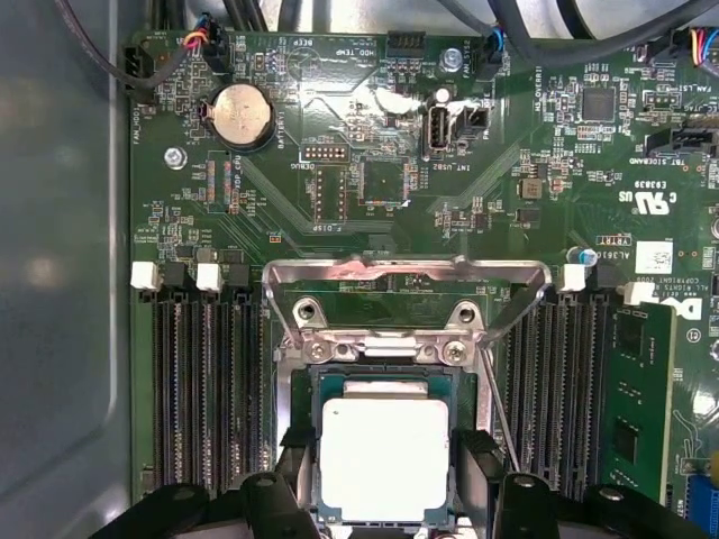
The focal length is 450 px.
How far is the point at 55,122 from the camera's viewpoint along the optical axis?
12.1cm

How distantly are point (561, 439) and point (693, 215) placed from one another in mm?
93

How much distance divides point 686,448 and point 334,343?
135mm

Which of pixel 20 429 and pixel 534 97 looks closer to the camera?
pixel 20 429

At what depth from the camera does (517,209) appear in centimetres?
15.7

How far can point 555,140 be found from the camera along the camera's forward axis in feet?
0.51

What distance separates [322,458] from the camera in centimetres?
15.1

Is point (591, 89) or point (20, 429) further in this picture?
point (591, 89)

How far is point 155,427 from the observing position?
15.8 cm

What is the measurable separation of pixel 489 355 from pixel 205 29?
0.464 feet

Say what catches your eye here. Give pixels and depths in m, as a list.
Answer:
- motherboard (371, 168): 0.156 m
- open socket (385, 460): 0.150 m

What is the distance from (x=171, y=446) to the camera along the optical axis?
159mm

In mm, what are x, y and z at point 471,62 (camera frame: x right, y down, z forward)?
(39, -74, 154)

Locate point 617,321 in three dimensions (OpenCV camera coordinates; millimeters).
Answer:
(87, 16, 148)

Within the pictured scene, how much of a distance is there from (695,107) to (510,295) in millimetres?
93

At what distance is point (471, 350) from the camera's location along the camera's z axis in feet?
0.51

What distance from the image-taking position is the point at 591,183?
15.7 centimetres
